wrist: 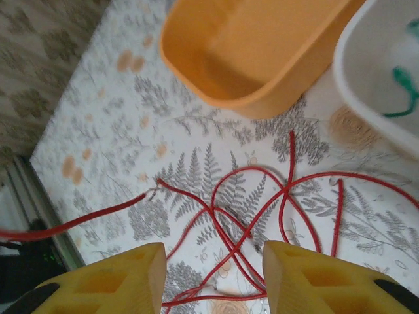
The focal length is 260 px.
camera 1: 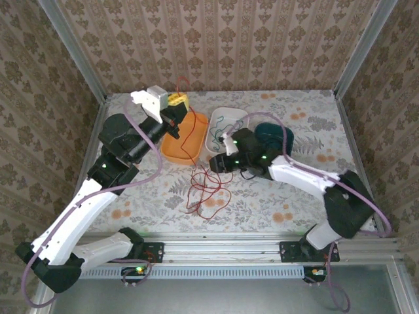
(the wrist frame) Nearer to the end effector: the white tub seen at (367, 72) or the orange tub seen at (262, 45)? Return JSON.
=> {"result": "white tub"}
